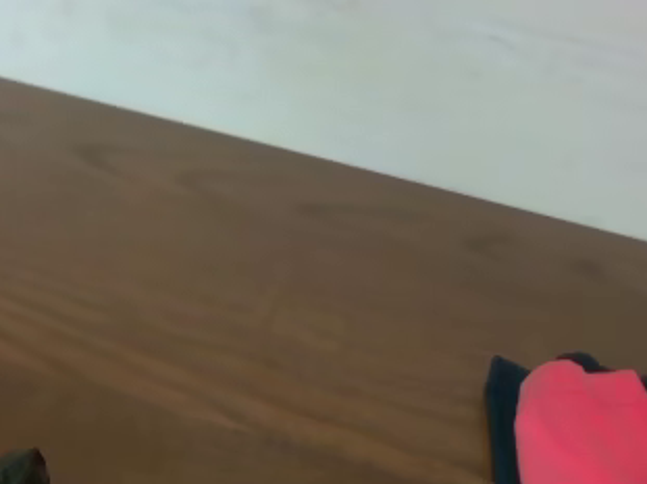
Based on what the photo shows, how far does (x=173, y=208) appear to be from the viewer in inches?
19.84

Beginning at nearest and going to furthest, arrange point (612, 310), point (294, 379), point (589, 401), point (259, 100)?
point (589, 401)
point (294, 379)
point (612, 310)
point (259, 100)

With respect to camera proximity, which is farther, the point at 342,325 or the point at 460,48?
the point at 460,48

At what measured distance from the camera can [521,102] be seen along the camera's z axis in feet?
1.760

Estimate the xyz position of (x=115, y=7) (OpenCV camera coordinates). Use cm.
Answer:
(-18.0, -20.5, 60.8)

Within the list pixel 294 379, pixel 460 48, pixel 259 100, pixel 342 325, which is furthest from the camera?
pixel 259 100

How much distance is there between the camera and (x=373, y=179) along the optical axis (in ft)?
1.961

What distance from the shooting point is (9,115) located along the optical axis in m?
0.604

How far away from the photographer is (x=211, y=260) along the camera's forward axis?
450 millimetres

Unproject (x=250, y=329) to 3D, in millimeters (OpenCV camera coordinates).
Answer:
(-41, 51, 395)

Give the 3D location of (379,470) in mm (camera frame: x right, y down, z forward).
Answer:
(27, 109, 317)

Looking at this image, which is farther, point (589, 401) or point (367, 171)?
point (367, 171)

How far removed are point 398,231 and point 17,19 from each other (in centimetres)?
40.9

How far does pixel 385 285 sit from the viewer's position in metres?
0.454

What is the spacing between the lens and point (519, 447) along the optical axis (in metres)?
0.309

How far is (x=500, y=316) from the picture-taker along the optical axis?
1.443 feet

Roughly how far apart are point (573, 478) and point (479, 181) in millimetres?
328

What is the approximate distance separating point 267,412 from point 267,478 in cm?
4.1

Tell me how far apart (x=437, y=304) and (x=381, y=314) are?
4.3cm

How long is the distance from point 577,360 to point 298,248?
0.201 metres

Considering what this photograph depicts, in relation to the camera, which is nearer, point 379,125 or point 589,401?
point 589,401

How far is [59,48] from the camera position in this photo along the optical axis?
64.4 cm

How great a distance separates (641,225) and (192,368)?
1.297 ft
